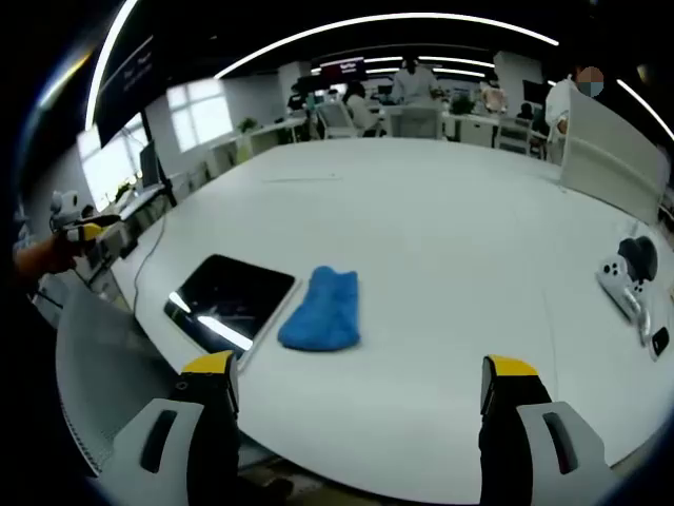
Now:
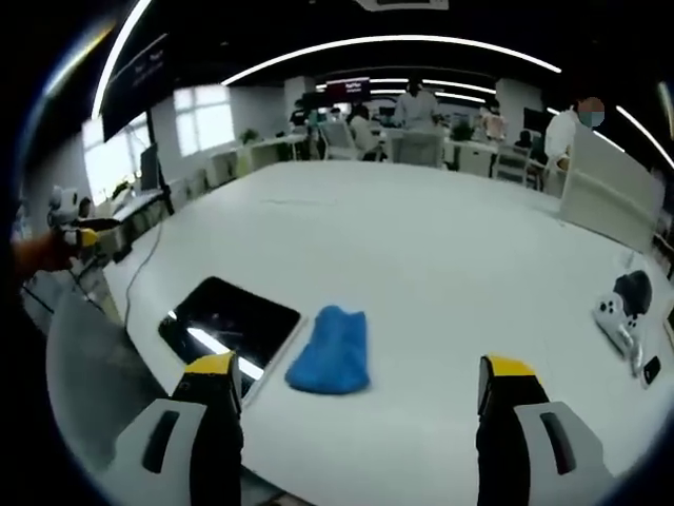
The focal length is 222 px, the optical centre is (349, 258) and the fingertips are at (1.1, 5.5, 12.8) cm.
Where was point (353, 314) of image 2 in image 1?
[344, 274]
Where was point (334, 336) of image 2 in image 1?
[326, 295]
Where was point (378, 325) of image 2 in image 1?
[371, 284]
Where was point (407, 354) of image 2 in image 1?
[399, 312]
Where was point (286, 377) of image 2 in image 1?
[279, 337]
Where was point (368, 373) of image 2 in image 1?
[358, 330]
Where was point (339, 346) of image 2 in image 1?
[330, 305]
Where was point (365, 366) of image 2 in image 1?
[356, 323]
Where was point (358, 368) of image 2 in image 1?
[349, 325]
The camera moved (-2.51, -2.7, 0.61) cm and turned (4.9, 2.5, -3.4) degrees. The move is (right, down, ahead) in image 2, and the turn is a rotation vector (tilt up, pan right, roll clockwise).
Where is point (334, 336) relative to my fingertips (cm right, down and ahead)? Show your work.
In image 1: (326, 295)
Lens distortion: too large to triangulate
Depth: about 24.7 cm
Right of the camera: about -1.7 cm
Down from the camera: about 9.1 cm
Offset = (right, down, depth) - fingertips = (-1.7, 9.1, 24.7) - (1.1, 5.5, 12.8) = (-2.8, 3.6, 11.9) cm
Would closing now pinch that exact spot? no
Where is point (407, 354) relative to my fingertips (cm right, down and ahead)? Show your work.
In image 1: (399, 312)
Lens distortion: too large to triangulate
Depth: about 24.0 cm
Right of the camera: about 6.8 cm
Down from the camera: about 11.4 cm
Offset = (right, down, depth) - fingertips = (6.8, 11.4, 24.0) - (1.1, 5.5, 12.8) = (5.7, 5.9, 11.2) cm
Would closing now pinch that exact spot? no
